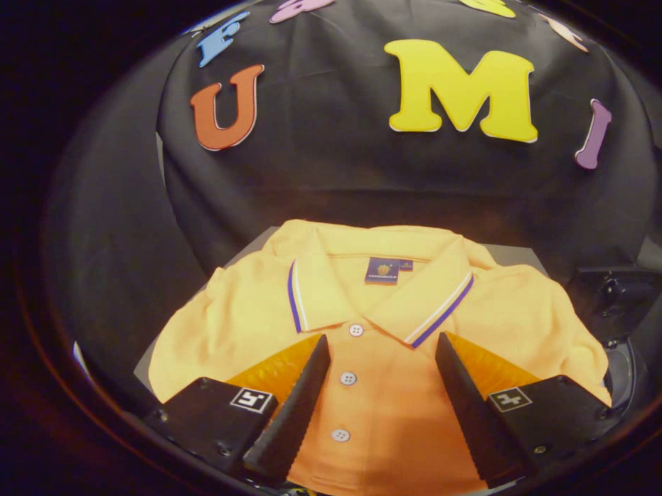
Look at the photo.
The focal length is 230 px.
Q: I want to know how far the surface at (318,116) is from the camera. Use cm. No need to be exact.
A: 47 centimetres
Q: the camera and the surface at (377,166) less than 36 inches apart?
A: yes
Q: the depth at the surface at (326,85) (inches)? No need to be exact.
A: 16 inches
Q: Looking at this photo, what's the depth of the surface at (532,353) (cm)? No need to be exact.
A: 9 centimetres
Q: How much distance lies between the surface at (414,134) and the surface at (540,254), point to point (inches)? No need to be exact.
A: 25 inches
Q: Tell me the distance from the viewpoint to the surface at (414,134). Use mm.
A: 444 millimetres
